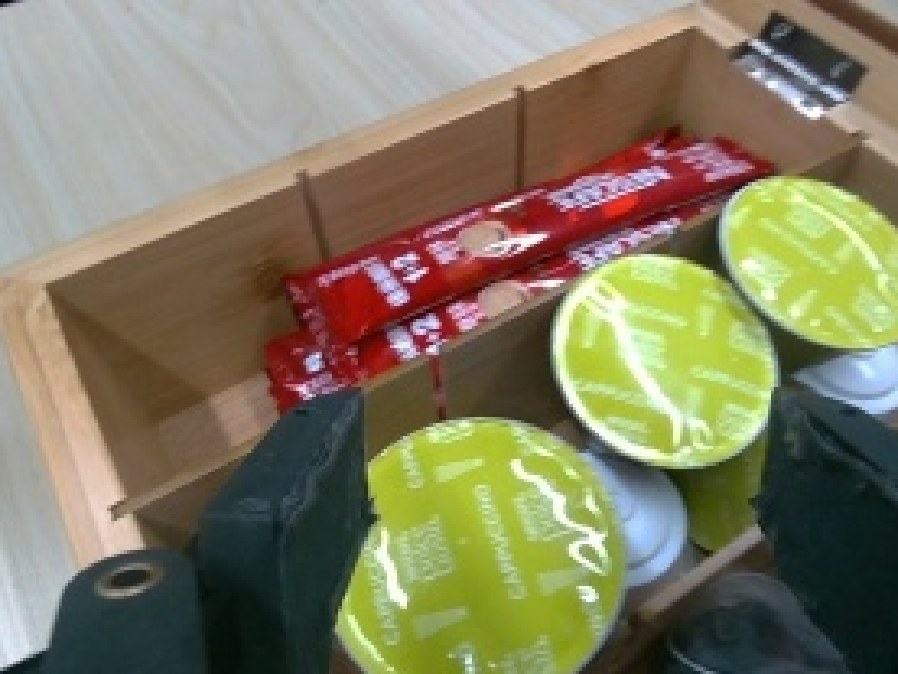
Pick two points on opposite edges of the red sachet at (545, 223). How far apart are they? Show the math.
Real span ~ 14.8 cm
Edges: (300, 316), (738, 150)
Apparent span = sqrt((738 - 300)**2 + (316 - 150)**2) = 468 px
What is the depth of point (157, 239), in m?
0.176
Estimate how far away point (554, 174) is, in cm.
24.0
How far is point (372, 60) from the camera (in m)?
0.344
